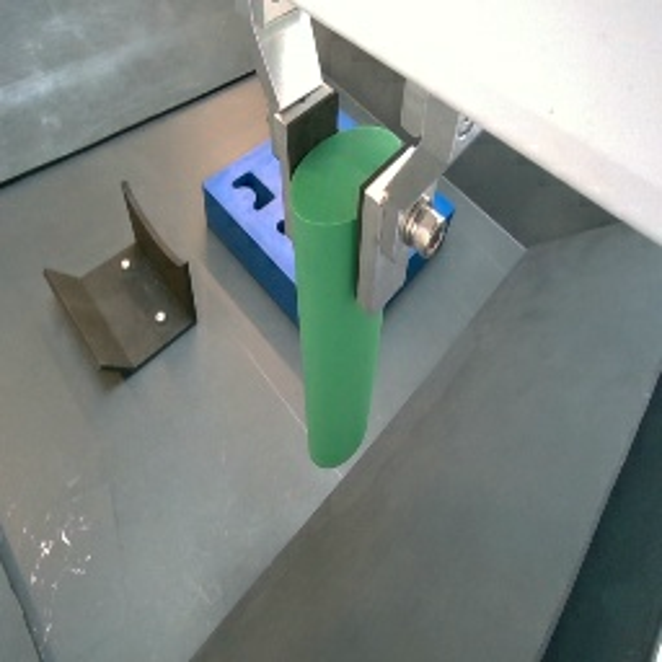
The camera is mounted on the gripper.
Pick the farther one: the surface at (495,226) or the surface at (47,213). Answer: the surface at (495,226)
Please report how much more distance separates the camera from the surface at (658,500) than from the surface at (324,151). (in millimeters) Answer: about 105 millimetres
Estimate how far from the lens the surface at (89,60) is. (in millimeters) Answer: about 559 millimetres
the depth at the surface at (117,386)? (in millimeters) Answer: about 411 millimetres
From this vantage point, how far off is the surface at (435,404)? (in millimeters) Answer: about 404 millimetres
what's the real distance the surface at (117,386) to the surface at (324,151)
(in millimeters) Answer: about 356 millimetres
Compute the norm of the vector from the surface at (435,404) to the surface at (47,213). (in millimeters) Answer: about 500 millimetres
